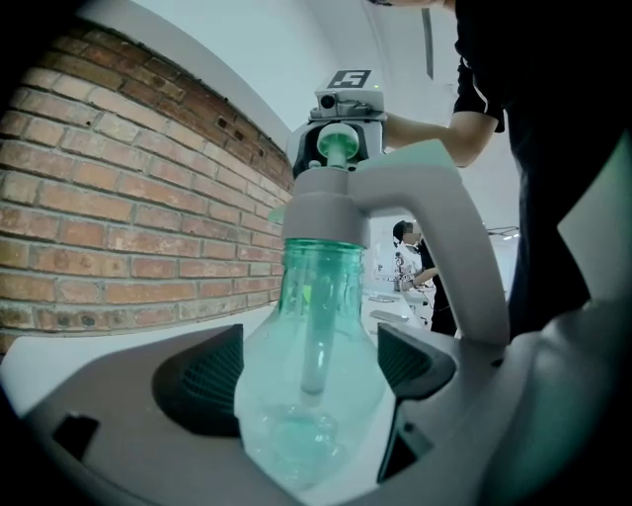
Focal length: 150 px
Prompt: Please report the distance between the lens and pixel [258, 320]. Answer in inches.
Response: Close to 17.7 in.

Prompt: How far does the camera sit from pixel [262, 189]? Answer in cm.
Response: Pixel [262, 189] sits about 54.3 cm away.

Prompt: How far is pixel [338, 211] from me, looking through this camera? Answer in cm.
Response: Approximately 8.7 cm.

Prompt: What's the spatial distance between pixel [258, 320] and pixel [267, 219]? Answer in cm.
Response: My estimate is 38.5 cm.

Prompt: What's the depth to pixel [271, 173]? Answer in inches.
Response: 22.6 in or so.

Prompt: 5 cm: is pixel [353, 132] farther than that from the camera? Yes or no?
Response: Yes.

